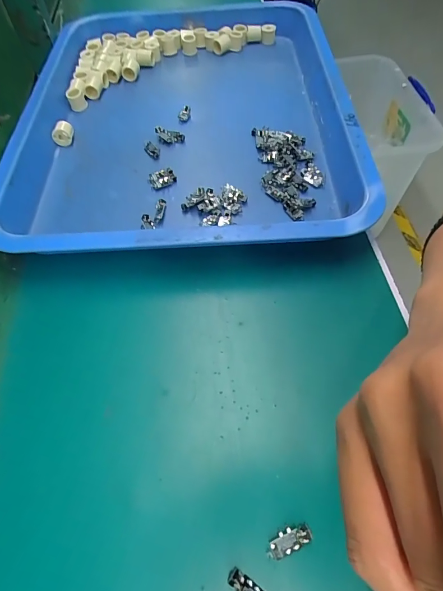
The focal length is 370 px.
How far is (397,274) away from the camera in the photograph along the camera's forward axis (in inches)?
48.44

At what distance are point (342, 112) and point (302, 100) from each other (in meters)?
0.100

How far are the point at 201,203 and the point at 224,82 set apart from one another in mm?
231

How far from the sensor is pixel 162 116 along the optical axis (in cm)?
43.0

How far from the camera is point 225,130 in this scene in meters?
0.421

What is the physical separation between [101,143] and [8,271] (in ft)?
0.609

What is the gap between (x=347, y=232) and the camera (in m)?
0.287

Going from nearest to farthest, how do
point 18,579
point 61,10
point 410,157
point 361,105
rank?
point 18,579, point 61,10, point 410,157, point 361,105

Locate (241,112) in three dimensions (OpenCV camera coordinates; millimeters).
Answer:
(25, -224, 456)

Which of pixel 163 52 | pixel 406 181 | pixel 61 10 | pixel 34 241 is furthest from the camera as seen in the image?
pixel 406 181

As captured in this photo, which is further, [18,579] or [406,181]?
[406,181]

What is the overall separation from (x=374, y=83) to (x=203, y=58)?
92.2 cm

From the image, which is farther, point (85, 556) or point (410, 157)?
point (410, 157)

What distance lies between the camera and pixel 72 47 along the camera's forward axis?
0.505 m

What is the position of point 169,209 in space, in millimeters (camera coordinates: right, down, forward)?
(-50, -82, 355)

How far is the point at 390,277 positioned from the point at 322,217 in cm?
8.2

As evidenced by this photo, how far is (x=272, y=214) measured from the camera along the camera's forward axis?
1.148ft

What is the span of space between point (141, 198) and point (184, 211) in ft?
0.157

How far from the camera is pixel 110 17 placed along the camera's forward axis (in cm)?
52.4

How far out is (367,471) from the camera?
0.117 meters

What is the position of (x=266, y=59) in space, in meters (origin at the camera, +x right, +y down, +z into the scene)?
(0.062, -0.326, 0.515)

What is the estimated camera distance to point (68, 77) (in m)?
0.467
